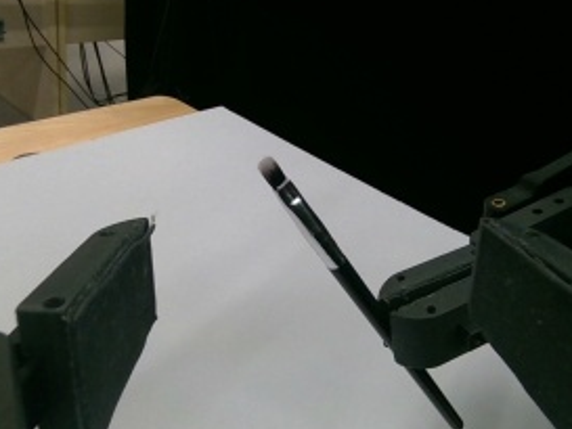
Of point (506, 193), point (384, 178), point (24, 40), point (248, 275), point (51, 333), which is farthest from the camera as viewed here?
point (24, 40)

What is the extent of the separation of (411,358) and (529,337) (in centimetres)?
6.1

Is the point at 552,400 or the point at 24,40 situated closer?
the point at 552,400

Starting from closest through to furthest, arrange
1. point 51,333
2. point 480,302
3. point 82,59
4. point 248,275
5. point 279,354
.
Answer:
point 51,333
point 480,302
point 279,354
point 248,275
point 82,59

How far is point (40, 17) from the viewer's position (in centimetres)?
138.6

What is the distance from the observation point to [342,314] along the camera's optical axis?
342 millimetres

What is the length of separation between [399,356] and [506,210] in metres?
0.07

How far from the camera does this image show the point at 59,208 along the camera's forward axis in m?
0.36

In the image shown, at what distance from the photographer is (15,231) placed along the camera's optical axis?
12.96 inches

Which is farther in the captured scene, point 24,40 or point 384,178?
point 24,40

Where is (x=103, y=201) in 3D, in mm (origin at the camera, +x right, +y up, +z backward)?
(-156, 11, -383)

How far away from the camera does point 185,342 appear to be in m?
0.29

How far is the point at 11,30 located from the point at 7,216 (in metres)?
1.30

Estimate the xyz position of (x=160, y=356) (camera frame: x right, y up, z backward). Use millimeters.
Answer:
(-77, -87, -274)

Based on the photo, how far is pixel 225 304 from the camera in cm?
32.2

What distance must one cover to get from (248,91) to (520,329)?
4.538 ft

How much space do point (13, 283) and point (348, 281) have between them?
256 mm

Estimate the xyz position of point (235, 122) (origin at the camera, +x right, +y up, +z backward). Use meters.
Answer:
(-0.065, 0.117, -0.580)

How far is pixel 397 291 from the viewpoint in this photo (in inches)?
5.72

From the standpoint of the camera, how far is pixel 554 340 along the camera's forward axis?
0.259 feet

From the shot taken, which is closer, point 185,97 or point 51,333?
point 51,333

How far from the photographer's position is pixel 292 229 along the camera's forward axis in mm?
417

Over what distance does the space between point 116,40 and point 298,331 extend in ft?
5.92
